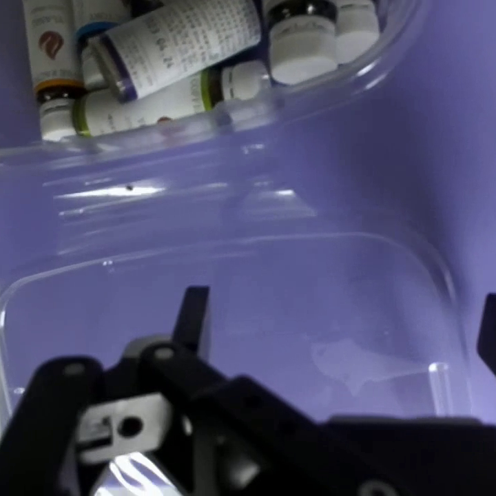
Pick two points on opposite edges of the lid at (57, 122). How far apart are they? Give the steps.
Actual size ≈ 1.6 cm
Opposite edges: (56, 99), (59, 140)
Apparent size = √((59 − 56)² + (140 − 99)²) = 41 px
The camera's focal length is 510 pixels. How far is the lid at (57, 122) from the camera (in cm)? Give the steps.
Depth = focal length × actual size ÷ apparent size = 510 × 1.6 ÷ 41 = 19.9 cm
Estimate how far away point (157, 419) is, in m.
0.115
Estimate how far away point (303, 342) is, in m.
0.195
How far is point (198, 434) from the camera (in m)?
0.095
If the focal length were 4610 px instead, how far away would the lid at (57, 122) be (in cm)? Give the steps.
Depth = focal length × actual size ÷ apparent size = 4610 × 1.6 ÷ 41 = 179.9 cm
